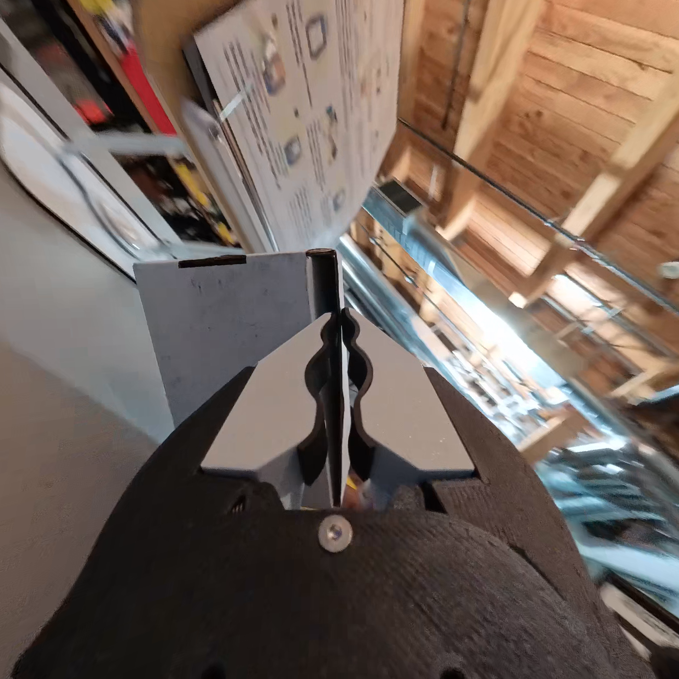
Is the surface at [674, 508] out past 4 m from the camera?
no
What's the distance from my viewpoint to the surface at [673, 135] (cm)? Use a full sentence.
The z-distance from the camera to the surface at [673, 135] is 165.9 cm.
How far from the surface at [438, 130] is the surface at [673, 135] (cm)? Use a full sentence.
The distance of the surface at [673, 135] from the surface at [438, 130] is about 220.1 cm.
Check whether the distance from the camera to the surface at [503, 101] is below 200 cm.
no
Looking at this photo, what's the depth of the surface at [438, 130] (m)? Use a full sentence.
From where the picture was taken, the surface at [438, 130] is about 3.297 m away.
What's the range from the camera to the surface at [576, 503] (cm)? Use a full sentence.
Measured from the camera, the surface at [576, 503] is 308.0 cm away.
